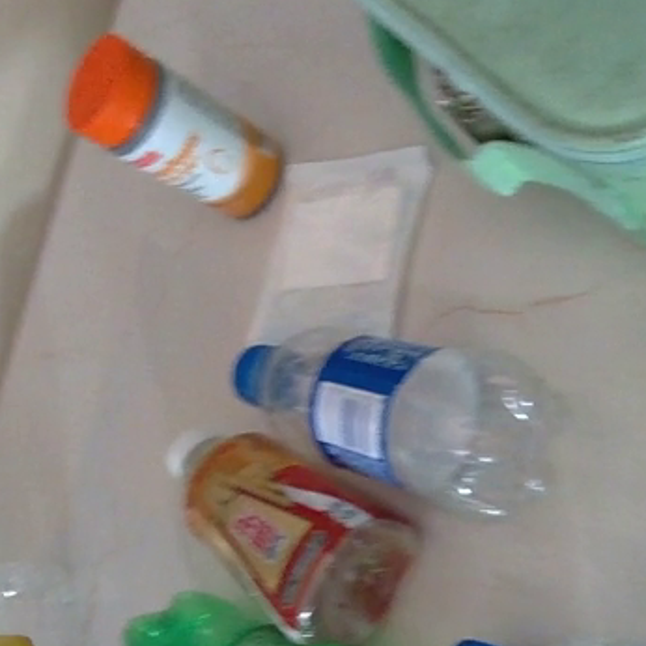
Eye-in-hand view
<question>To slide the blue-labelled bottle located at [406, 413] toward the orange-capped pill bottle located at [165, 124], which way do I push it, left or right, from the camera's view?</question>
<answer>left</answer>
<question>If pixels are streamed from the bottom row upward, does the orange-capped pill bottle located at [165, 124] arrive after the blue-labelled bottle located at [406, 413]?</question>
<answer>yes</answer>
